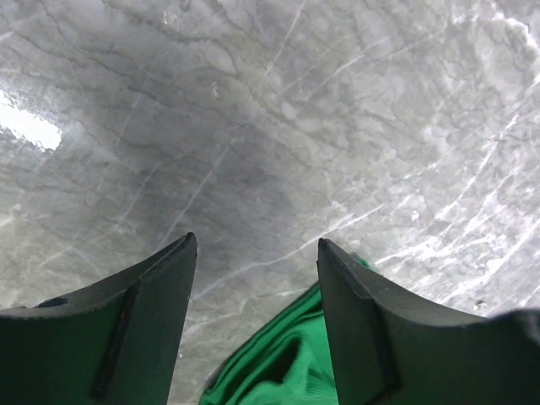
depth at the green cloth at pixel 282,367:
22.4 cm
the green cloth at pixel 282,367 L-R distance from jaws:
right by 1.5 cm
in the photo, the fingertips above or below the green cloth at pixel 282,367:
above
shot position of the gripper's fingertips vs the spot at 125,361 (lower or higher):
higher
